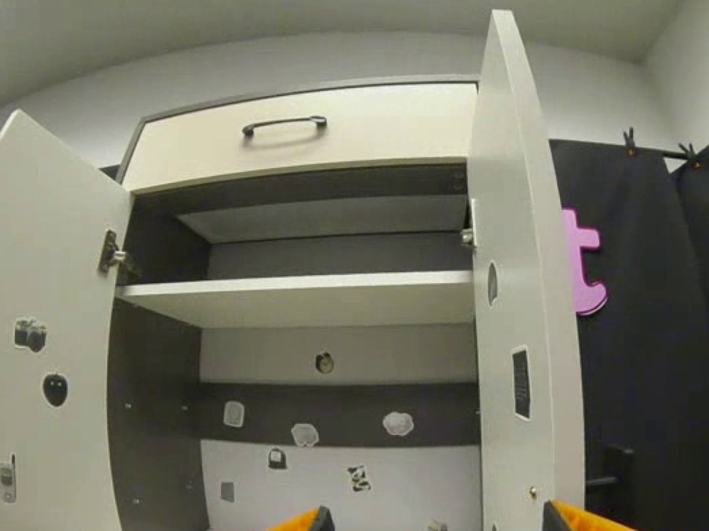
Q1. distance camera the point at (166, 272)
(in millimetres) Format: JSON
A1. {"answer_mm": 696}

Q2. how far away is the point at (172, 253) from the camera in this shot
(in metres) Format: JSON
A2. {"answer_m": 0.717}

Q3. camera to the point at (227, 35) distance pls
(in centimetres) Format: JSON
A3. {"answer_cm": 223.3}

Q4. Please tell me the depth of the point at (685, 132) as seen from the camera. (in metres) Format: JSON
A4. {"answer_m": 1.595}

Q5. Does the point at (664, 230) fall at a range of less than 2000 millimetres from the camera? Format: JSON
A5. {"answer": true}

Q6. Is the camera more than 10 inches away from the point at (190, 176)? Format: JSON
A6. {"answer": true}

